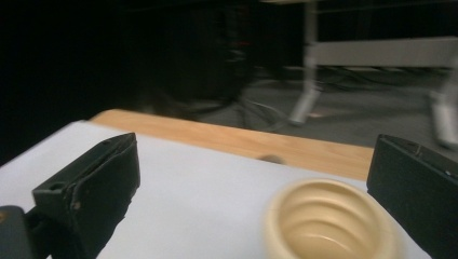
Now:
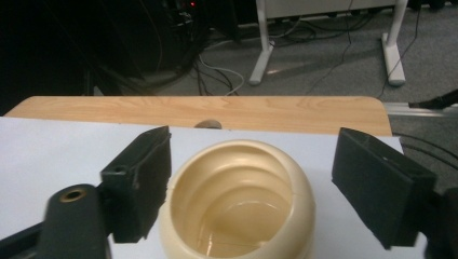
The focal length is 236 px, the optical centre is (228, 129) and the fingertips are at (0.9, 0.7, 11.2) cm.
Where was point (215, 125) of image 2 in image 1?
[279, 161]
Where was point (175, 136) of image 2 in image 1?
[243, 165]
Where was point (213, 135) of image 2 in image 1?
[282, 169]
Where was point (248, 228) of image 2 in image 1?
out of view
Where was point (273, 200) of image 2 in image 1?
[346, 240]
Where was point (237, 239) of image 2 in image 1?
out of view
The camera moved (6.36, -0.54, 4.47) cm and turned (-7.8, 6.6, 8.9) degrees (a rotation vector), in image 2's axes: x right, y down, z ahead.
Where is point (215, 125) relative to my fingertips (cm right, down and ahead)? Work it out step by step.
Same point in image 1: (279, 161)
Lens distortion: small
Without the rotation = (279, 161) rotated by (7.8, -6.6, -8.9) degrees = (253, 123)
Shift in x = 253 - 215 = 38 px
Pixels from centre = 253 - 228 = 25 px
Depth = (focal length * move right - pixels from centre * move ahead) / shift = (236 * 6.36 - 25 * 4.47) / 38 = (1500.96 - 111.75) / 38 = 1389.21 / 38 = 36.6 cm
Right of the camera = (x - centre x) * depth / focal length = (215 - 228) * 36.6 / 236 = -2.0 cm
Down from the camera = (y - centre y) * depth / focal length = (125 - 129) * 36.6 / 236 = -0.6 cm
From the fingertips = (right, down, depth) - fingertips = (-2.0, -0.6, 36.6) - (0.9, 0.7, 11.2) = (-2.9, -1.3, 25.4) cm
Is that point where the fingertips would close? no
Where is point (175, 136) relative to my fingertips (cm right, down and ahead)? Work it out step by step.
Same point in image 1: (243, 165)
Lens distortion: small
Without the rotation = (243, 165) rotated by (7.8, -6.6, -8.9) degrees = (219, 132)
Shift in x = 219 - 175 = 44 px
Pixels from centre = 219 - 228 = -9 px
Depth = (focal length * move right - pixels from centre * move ahead) / shift = (236 * 6.36 - (-9) * 4.47) / 44 = (1500.96 - (-40.23)) / 44 = 1541.19 / 44 = 35.0 cm
Right of the camera = (x - centre x) * depth / focal length = (175 - 228) * 35.0 / 236 = -7.9 cm
Down from the camera = (y - centre y) * depth / focal length = (136 - 129) * 35.0 / 236 = 1.0 cm
From the fingertips = (right, down, depth) - fingertips = (-7.9, 1.0, 35.0) - (0.9, 0.7, 11.2) = (-8.8, 0.3, 23.8) cm
Is that point where the fingertips would close? no
